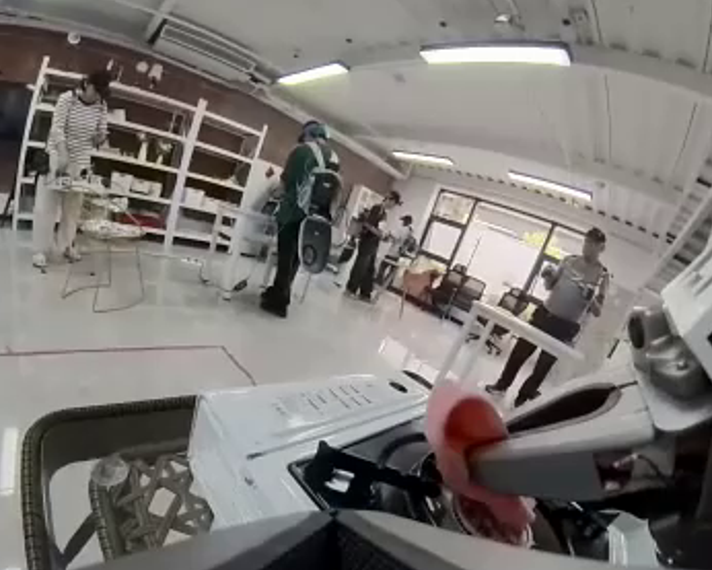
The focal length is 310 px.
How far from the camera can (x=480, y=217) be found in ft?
18.316

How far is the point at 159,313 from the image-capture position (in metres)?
1.853

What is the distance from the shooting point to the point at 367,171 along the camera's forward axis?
5.997m

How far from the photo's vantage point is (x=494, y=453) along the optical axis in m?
0.140

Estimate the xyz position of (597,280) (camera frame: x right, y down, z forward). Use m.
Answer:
(1.997, -0.122, 2.286)

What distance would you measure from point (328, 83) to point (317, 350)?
386.9 centimetres

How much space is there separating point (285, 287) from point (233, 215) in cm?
82.5

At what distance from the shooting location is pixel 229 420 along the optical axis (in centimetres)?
18.1

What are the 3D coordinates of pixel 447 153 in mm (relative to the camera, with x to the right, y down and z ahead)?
(1514, -2222, 5132)

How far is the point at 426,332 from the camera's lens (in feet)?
13.310

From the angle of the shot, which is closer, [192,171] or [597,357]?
[597,357]

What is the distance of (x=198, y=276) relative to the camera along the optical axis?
2923 mm

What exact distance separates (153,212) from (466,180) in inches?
203.53

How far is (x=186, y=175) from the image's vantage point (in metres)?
3.927

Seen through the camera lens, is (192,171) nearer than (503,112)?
No

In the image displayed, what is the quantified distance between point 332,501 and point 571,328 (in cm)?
286.8

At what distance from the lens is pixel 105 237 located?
1618mm

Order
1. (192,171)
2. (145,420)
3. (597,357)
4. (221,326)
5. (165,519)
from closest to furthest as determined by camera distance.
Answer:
(165,519), (145,420), (221,326), (597,357), (192,171)

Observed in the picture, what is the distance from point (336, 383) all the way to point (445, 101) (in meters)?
4.343

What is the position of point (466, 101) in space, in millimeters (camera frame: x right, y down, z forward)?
(1303, -2217, 3538)

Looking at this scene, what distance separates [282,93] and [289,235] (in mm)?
3433

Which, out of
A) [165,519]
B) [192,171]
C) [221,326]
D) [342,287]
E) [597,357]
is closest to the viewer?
[165,519]

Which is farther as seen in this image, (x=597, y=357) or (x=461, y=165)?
(x=461, y=165)
